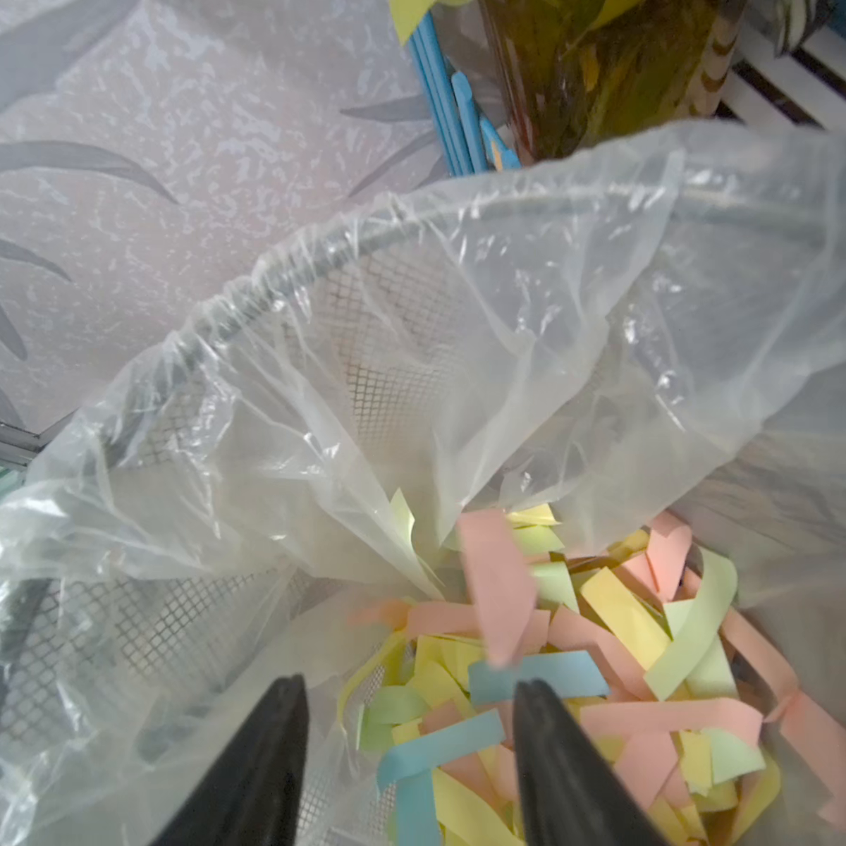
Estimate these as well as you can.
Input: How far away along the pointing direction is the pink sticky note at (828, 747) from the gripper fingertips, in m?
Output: 0.035m
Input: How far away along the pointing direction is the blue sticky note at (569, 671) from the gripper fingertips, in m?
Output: 0.098m
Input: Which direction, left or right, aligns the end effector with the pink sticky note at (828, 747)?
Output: Right
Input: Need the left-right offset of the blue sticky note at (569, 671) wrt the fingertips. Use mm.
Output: Right 80mm
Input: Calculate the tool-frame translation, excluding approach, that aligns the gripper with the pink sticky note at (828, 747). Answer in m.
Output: Right 0.139m and down 0.071m
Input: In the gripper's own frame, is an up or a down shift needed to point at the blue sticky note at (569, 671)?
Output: Down
